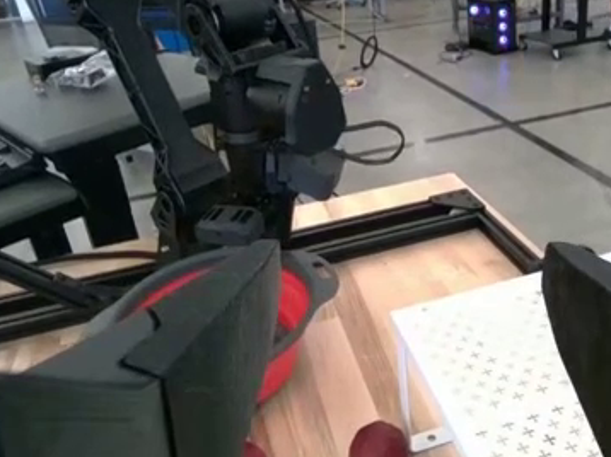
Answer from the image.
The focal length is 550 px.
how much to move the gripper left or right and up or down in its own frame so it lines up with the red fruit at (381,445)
Move the gripper 0.005 metres right and 0.290 metres down.
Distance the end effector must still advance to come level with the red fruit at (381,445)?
0.222 metres from the fingertips.
